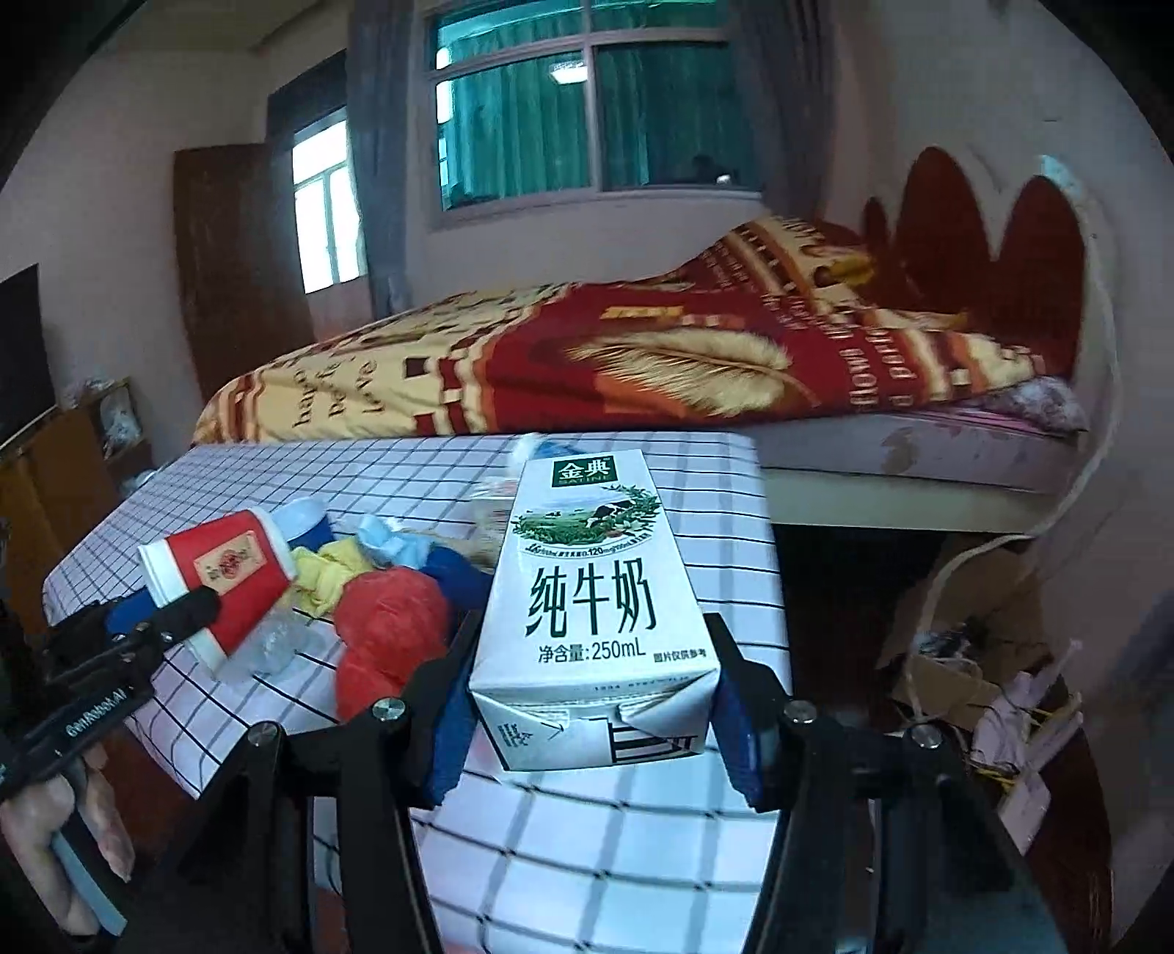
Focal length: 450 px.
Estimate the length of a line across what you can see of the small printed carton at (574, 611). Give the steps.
True size ≈ 5.2 cm
Opposite edges: (483, 621), (695, 600)
Size in the image = √((695 - 483)² + (621 - 600)²) = 213 px
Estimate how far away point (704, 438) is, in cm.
54.1
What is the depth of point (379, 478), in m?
0.530
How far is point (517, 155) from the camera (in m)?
1.666
